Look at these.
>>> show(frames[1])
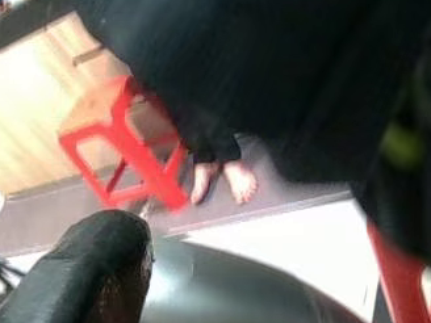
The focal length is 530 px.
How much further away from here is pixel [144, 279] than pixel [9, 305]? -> 25 mm
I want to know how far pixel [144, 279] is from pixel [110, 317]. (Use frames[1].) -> 20 mm
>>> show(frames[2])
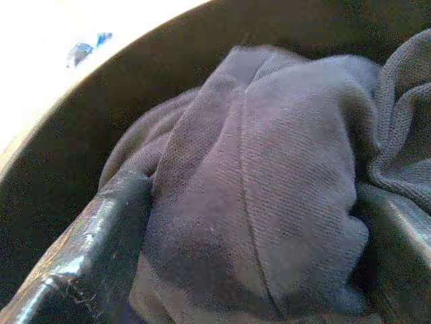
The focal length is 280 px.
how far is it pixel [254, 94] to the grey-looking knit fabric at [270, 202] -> 36 mm
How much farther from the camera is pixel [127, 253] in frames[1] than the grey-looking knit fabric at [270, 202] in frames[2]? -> 21 mm
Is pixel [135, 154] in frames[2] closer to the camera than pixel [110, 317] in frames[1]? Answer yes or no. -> No
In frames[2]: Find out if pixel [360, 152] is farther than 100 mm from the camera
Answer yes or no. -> No
